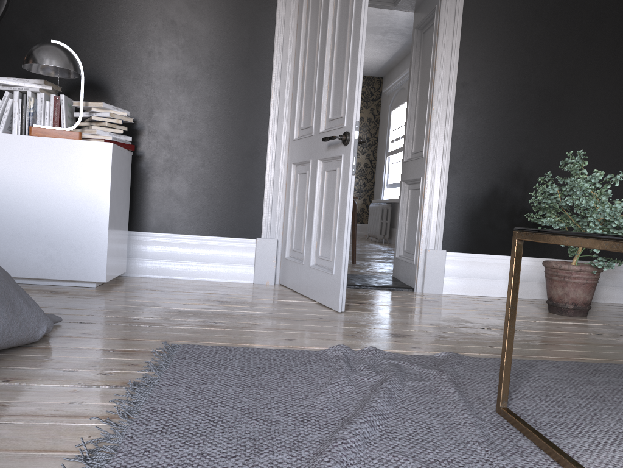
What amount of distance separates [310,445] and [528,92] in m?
3.72

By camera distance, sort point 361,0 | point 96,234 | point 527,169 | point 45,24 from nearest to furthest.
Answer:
point 361,0 < point 96,234 < point 45,24 < point 527,169

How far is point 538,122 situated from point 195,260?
112 inches

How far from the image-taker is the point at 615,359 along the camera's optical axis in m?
2.44

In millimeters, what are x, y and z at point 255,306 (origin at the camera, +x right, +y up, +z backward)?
(-320, -352, -3097)

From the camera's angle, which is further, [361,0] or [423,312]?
[423,312]

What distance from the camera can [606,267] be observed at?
3.32 metres

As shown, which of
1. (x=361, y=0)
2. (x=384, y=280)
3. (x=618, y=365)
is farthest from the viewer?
(x=384, y=280)

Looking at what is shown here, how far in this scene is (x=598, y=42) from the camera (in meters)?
4.22

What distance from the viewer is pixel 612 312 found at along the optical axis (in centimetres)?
388

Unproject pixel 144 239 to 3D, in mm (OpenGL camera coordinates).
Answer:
(-1207, 41, -3899)

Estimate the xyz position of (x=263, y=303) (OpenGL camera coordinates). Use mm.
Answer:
(-285, -347, -3217)

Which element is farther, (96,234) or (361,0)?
(96,234)

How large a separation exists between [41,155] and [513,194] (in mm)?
3349

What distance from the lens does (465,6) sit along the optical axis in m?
4.07

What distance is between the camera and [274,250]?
3.98 meters

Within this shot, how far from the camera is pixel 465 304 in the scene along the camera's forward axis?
3709 millimetres

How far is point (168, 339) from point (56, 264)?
1412 millimetres

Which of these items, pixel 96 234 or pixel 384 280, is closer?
pixel 96 234

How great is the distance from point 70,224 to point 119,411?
212 centimetres

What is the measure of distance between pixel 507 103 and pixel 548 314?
1.67 metres

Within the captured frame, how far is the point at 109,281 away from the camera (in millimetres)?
3584

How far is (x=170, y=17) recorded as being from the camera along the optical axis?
3828 mm
